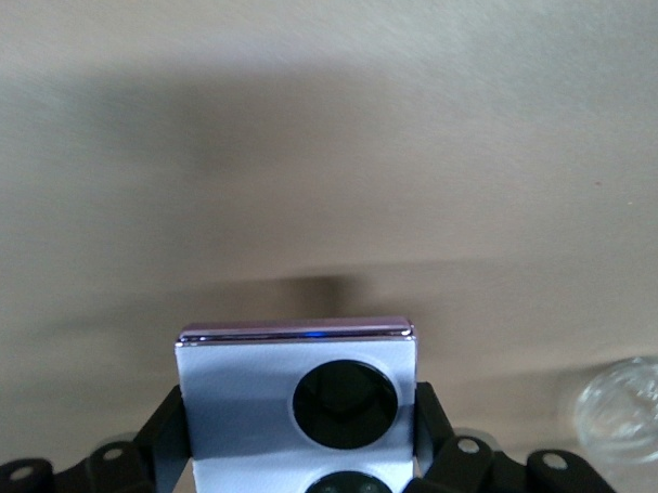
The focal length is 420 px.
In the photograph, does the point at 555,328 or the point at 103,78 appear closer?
the point at 103,78

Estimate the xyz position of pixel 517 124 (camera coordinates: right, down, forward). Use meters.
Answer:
(0.067, -0.043, 0.146)

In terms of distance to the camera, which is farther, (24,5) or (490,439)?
(490,439)

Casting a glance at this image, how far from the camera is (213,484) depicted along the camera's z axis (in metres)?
0.133

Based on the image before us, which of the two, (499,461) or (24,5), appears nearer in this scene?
(499,461)

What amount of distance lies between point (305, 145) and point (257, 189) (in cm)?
2.4

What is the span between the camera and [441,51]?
0.137 m

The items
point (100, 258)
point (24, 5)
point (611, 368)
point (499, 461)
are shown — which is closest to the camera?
point (499, 461)

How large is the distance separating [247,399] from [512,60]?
5.46 inches

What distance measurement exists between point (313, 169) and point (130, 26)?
75mm

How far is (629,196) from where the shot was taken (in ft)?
0.516

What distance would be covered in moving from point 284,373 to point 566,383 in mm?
142

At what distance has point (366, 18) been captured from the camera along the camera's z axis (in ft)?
0.438

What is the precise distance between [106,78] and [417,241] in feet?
0.407

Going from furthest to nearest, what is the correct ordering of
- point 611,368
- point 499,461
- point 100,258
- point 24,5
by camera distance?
1. point 611,368
2. point 100,258
3. point 24,5
4. point 499,461

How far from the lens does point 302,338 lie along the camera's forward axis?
0.122 m

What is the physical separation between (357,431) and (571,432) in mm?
140

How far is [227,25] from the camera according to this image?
13.4 cm

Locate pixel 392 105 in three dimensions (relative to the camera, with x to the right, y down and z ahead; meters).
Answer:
(0.022, -0.049, 0.144)

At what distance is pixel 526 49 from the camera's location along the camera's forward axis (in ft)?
0.450

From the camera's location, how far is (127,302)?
17.2 centimetres

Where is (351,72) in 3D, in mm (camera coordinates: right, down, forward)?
(8, -58, 140)

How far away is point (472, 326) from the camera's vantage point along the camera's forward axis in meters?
0.179
